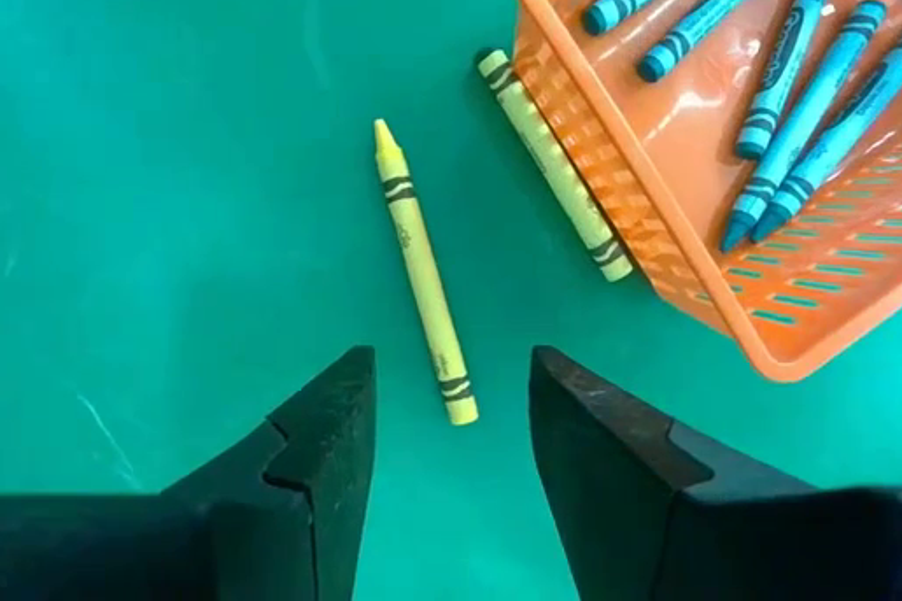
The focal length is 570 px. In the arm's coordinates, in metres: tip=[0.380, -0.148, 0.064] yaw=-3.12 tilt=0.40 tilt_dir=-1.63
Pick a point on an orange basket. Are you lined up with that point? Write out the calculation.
Orange basket: pixel (796, 293)
Where the gripper would land: (438, 353)
Gap right in the image ≈ 0.088 m
Gap up in the image ≈ 0.018 m
Image right, in the arm's axes = (cos(yaw), sin(yaw)) = (cos(-3.12), sin(-3.12)) = (-1.000, -0.022)
Image up, in the arm's axes = (-sin(yaw), cos(yaw)) = (0.022, -1.000)
Move = gap right × image right + gap up × image up = 0.088 × (-1.000, -0.022) + 0.018 × (0.022, -1.000) = (-0.088, -0.020) m
Goal = tip + move = (0.380, -0.148) + (-0.088, -0.020) = (0.292, -0.168) m
Distance to move = √((-0.088)² + (-0.020)²) = 0.090 m
Lined up (within 0.02 m)? 0.090 ≥ 0.02, so no
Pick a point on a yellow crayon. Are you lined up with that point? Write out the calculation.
Yellow crayon: pixel (451, 367)
Where the gripper would land: (438, 353)
Gap right in the image ≈ 0.004 m
Gap up in the image ≈ -0.004 m
Image right, in the arm's axes = (cos(yaw), sin(yaw)) = (cos(-3.12), sin(-3.12)) = (-1.000, -0.022)
Image up, in the arm's axes = (-sin(yaw), cos(yaw)) = (0.022, -1.000)
Move = gap right × image right + gap up × image up = 0.004 × (-1.000, -0.022) + (-0.004) × (0.022, -1.000) = (-0.004, 0.004) m
Goal = tip + move = (0.380, -0.148) + (-0.004, 0.004) = (0.376, -0.144) m
Distance to move = √((-0.004)² + 0.004²) = 0.006 m
Lined up (within 0.02 m)? 0.006 < 0.02, so yes
